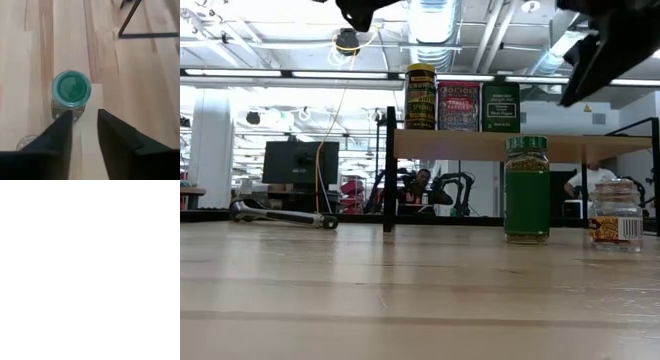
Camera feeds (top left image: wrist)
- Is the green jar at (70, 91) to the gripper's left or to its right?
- I'm going with left.
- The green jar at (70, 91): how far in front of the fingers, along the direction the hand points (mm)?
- 79 mm from the fingertips.
